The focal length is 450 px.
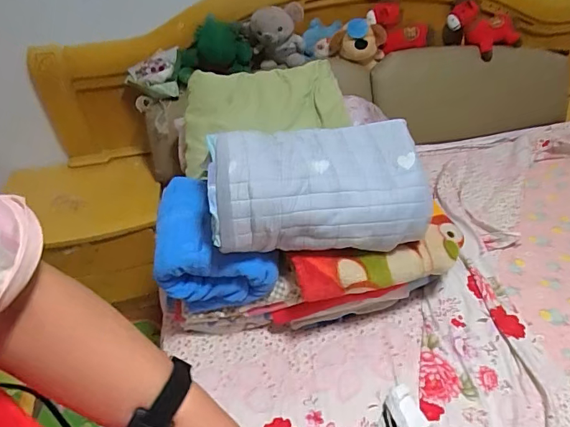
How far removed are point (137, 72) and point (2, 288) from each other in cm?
121.4

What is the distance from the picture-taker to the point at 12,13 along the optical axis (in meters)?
1.392

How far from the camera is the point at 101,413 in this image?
0.388 m

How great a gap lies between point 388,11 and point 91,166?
1129mm

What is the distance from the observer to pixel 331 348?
1.048m

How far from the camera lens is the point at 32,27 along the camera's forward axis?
140.6cm

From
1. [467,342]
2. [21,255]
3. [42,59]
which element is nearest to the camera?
[21,255]

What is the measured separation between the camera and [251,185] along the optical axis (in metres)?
0.827

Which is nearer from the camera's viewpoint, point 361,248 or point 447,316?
point 361,248

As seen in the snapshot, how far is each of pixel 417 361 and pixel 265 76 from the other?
0.801m

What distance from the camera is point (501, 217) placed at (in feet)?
4.314

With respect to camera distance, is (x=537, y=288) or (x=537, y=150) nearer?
(x=537, y=288)

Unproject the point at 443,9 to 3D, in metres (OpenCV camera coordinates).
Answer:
(0.560, -0.722, 1.522)

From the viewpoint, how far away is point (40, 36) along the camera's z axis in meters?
1.422

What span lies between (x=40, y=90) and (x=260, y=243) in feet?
3.563

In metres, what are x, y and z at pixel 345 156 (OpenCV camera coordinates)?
(0.124, -0.117, 0.914)

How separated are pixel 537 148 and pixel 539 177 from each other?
0.132 m

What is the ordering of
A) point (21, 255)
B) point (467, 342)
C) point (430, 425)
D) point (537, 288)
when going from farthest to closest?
point (537, 288)
point (467, 342)
point (430, 425)
point (21, 255)

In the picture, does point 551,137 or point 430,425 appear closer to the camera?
point 430,425

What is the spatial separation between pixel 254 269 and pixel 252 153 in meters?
0.229

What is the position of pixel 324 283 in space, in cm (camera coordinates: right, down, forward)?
(8.0, 14.1, 91.1)

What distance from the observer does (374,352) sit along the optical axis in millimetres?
1035

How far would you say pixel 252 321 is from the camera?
1.082m
